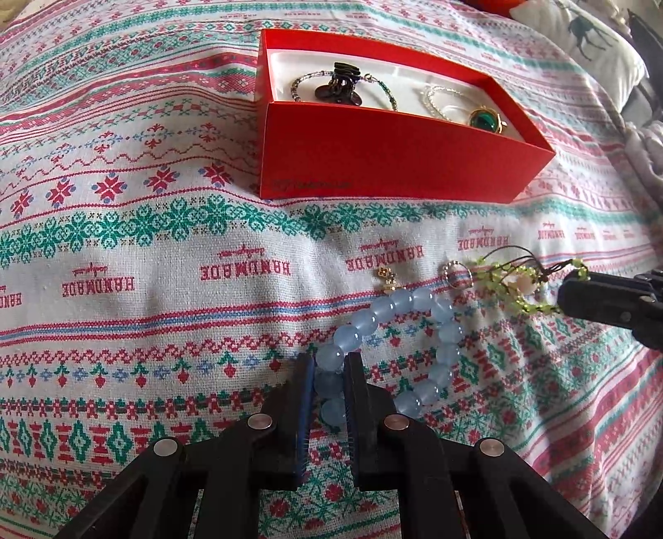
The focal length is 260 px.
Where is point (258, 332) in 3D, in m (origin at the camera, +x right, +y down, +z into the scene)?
(-0.029, 0.022, 0.118)

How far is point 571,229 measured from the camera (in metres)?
0.20

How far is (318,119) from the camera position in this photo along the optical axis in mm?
111

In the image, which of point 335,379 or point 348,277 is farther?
point 348,277

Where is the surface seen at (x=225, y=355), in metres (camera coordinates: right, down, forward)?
(-0.042, 0.030, 0.111)

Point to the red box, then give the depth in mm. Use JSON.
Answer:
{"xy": [394, 162], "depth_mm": 141}

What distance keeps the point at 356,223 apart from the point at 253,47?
0.18 meters

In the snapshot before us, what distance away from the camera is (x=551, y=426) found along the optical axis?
0.397 ft

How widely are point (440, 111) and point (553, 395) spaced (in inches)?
7.31

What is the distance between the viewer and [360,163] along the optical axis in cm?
13.9

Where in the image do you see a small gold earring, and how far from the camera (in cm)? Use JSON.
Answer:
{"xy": [385, 277], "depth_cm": 14.8}

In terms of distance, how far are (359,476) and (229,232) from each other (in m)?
0.11

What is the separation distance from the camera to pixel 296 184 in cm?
14.4

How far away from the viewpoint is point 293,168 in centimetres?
13.4

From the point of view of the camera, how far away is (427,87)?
0.17 m

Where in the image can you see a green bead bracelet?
(514,300)

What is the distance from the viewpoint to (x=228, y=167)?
14.1 cm

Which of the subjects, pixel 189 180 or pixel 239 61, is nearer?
pixel 189 180

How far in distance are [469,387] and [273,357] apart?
0.305 ft

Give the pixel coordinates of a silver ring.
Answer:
(456, 275)

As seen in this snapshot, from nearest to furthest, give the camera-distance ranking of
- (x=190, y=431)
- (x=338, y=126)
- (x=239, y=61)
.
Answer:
(x=190, y=431)
(x=338, y=126)
(x=239, y=61)

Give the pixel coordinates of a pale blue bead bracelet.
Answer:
(448,331)
